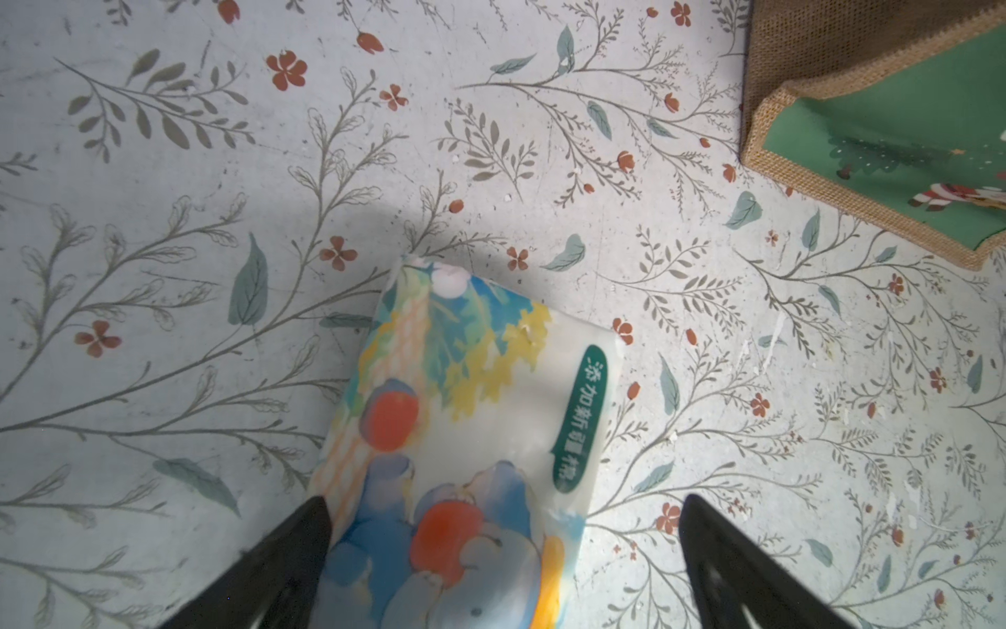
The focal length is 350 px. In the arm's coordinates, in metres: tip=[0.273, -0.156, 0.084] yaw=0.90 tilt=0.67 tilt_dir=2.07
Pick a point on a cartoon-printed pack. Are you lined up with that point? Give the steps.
Cartoon-printed pack: at (463, 436)
Where the gripper would land, going straight down: (491, 497)
Gap right in the image ≈ -0.009 m
Gap up in the image ≈ 0.017 m
Image right, in the arm's axes = (cos(yaw), sin(yaw)) = (cos(0.90), sin(0.90)) = (0.622, 0.783)
Image up, in the arm's axes = (-sin(yaw), cos(yaw)) = (-0.783, 0.622)
Move = gap right * image right + gap up * image up = -0.009 * (0.622, 0.783) + 0.017 * (-0.783, 0.622) = (-0.019, 0.004) m
Target = tip + move = (0.273, -0.156) + (-0.019, 0.004) = (0.254, -0.152) m
Length of the move = sqrt((-0.019)^2 + 0.004^2) = 0.019 m
Lined up (within 0.02 m)? 0.019 < 0.02, so yes
